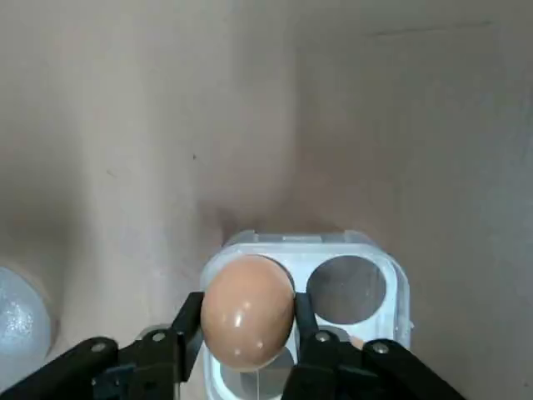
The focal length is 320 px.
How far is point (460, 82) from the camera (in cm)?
17.1
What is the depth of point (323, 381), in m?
0.079
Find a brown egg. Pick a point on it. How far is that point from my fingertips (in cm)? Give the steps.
Where the fingertips would meet: at (250, 309), depth ≈ 15.6 cm
Brown egg: at (247, 312), depth ≈ 12.8 cm
Ahead = object depth − fingertip depth = 12.8 − 15.6 = -2.8 cm
Right of the fingertips ≈ 0.0 cm
Down from the fingertips ≈ -0.8 cm
Total distance = √(ahead² + right² + down²) = √((-2.8)² + 0.0² + (-0.8)²) = 2.9 cm
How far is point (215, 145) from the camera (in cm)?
18.4
